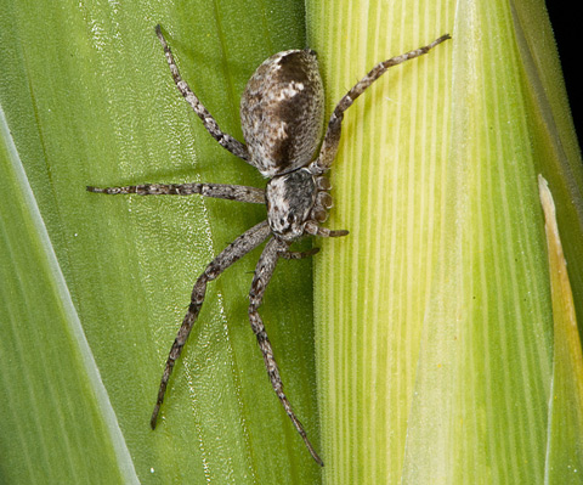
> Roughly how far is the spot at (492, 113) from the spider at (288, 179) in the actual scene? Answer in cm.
1.6 cm.
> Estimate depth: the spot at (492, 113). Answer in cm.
3.5 cm.
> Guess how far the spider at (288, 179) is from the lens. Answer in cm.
4.9 cm.
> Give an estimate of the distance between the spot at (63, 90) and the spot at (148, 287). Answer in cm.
1.0 cm.
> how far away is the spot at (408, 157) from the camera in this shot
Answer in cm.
3.7 cm.
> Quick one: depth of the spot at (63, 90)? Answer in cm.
4.2 cm.
